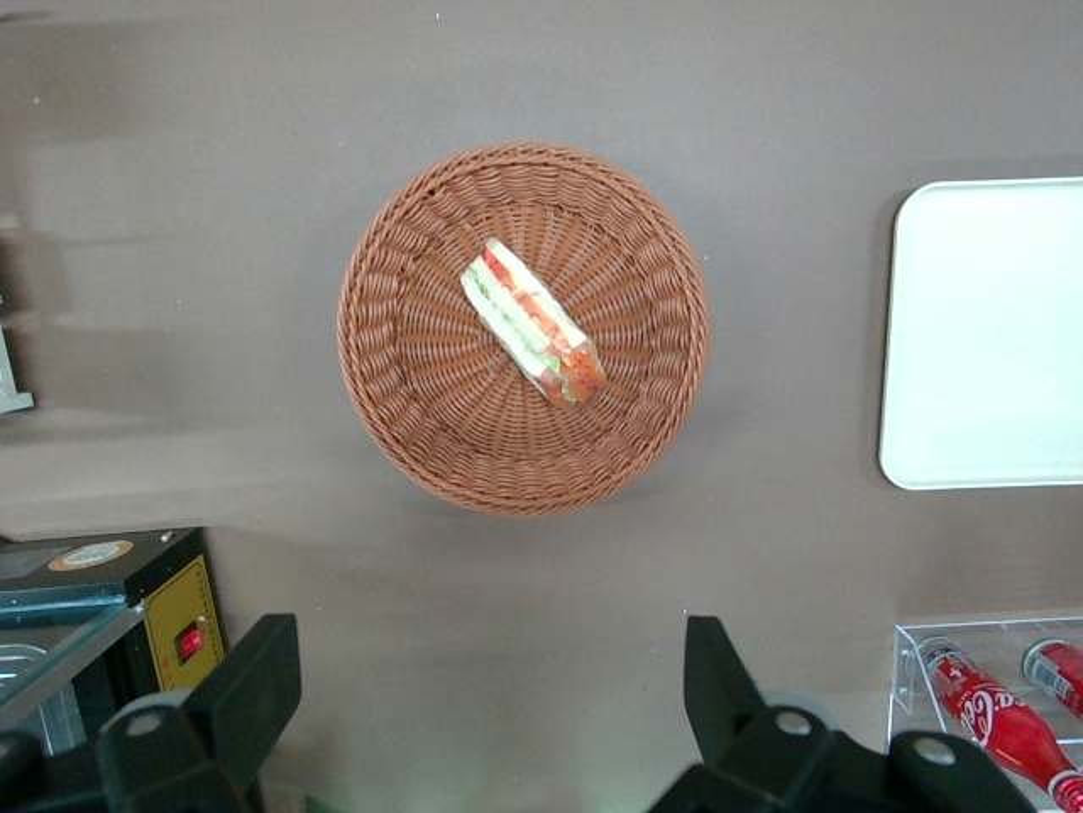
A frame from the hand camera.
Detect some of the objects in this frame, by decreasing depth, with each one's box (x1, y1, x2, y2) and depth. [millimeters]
1. clear plastic bin: [888, 617, 1083, 811], 626 mm
2. brown wicker basket: [338, 142, 707, 515], 576 mm
3. white tray: [880, 178, 1083, 489], 576 mm
4. red soda bottle: [917, 637, 1083, 813], 498 mm
5. wrapped sandwich: [460, 237, 606, 406], 492 mm
6. black and yellow machine: [0, 528, 227, 754], 471 mm

